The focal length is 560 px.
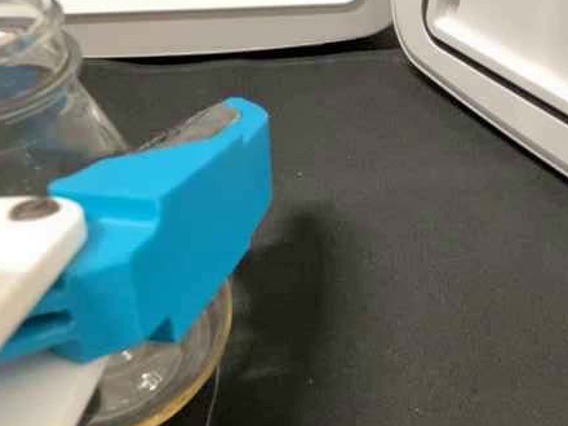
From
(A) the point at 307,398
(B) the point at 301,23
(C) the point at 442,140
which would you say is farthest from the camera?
(B) the point at 301,23

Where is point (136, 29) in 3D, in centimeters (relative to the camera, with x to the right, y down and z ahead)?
(-7.6, -9.6, 30.2)

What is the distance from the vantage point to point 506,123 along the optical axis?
0.821 feet

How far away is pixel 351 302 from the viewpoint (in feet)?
0.661

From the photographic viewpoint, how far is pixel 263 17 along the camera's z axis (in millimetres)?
303

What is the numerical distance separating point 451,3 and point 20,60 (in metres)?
0.206

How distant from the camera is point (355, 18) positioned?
1.007ft

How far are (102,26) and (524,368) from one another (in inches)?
10.07

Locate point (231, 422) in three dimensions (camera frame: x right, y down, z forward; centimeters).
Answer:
(-1.6, 6.4, 17.4)

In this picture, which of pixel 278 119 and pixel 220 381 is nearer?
pixel 220 381

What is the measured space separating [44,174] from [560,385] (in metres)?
0.161

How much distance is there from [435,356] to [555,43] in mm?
134

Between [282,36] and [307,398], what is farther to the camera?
[282,36]

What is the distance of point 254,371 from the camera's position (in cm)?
18.5

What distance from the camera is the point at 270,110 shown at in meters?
0.286

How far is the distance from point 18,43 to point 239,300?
0.389 ft

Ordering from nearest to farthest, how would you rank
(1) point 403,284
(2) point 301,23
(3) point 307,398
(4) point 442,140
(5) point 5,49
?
(5) point 5,49, (3) point 307,398, (1) point 403,284, (4) point 442,140, (2) point 301,23

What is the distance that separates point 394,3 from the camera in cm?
28.7

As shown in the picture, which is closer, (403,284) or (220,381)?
(220,381)

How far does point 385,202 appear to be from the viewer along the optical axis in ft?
0.777

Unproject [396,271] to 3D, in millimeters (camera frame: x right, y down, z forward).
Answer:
(43, 22, 211)

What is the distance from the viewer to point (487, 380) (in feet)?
0.585
